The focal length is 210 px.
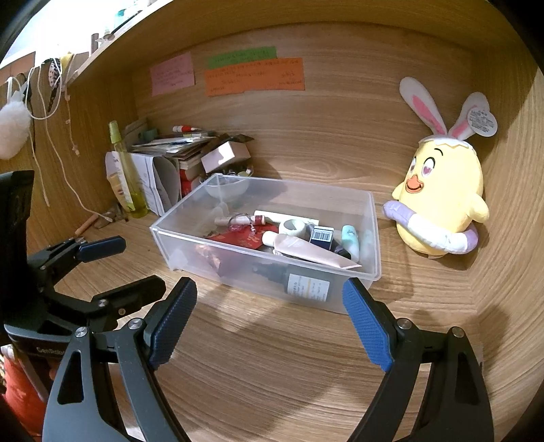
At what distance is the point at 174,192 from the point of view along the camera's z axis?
386 mm

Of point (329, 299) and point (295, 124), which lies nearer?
point (329, 299)

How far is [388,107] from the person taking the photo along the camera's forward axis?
0.887ft

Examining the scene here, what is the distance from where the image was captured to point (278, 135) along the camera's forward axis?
1.244ft

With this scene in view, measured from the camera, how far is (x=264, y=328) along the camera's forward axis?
204mm

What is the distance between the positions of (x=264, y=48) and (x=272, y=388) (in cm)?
48.9

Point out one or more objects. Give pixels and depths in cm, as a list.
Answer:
- yellow chick plush [445,203]: 18.7 cm

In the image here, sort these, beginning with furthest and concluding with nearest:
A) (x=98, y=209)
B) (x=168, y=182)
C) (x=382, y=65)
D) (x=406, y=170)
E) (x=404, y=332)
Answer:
(x=98, y=209)
(x=168, y=182)
(x=406, y=170)
(x=382, y=65)
(x=404, y=332)

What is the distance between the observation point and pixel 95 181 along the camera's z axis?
38.9 cm

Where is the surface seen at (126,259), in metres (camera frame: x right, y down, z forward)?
(-0.243, 0.057, 0.298)

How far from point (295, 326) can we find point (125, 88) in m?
0.666

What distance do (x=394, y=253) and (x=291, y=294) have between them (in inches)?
6.95

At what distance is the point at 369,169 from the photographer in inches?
13.75

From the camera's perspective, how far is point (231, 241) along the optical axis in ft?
0.943

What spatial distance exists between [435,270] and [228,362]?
29.9 centimetres

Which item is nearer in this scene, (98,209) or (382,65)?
(382,65)

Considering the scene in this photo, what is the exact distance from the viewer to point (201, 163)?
0.399 m

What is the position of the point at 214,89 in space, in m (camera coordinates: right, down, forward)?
(-0.113, -0.285, 0.363)
